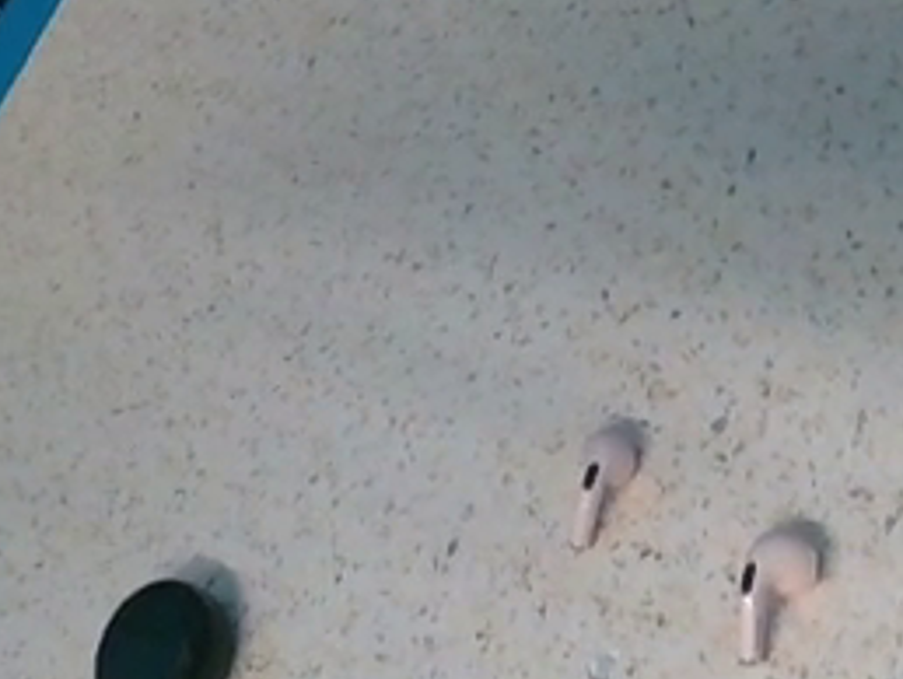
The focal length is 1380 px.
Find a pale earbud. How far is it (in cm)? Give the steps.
Location: (789, 561)
Endpoints: (739, 629), (804, 537)
Size in pixels = sqrt((804 - 739)^2 + (629 - 537)^2) = 113 px
Actual size ≈ 2.6 cm
Depth = focal length * actual size / size in pixels = 1380 * 2.6 / 113 = 31.8 cm
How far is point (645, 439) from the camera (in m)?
0.374
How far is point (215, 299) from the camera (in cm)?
51.7
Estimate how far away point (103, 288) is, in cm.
56.8
